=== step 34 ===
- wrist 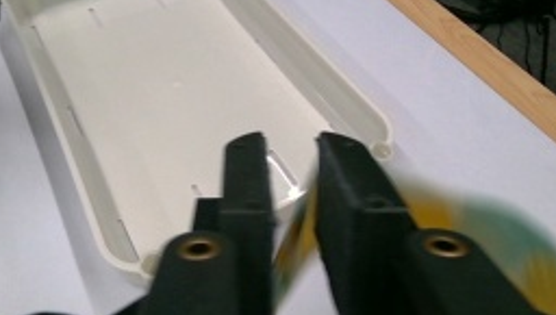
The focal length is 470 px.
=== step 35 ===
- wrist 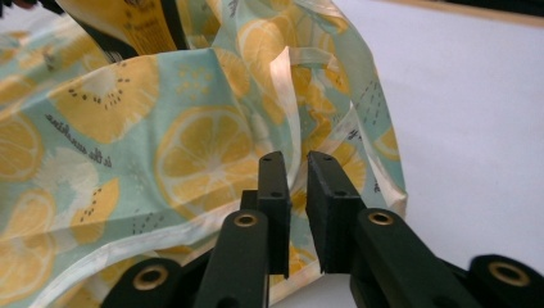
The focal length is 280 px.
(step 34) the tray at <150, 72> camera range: 396 millimeters
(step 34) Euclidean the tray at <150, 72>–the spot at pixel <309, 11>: 171 millimeters
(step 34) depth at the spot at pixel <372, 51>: 435 millimeters
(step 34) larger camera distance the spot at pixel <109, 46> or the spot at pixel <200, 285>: The spot at pixel <109, 46>
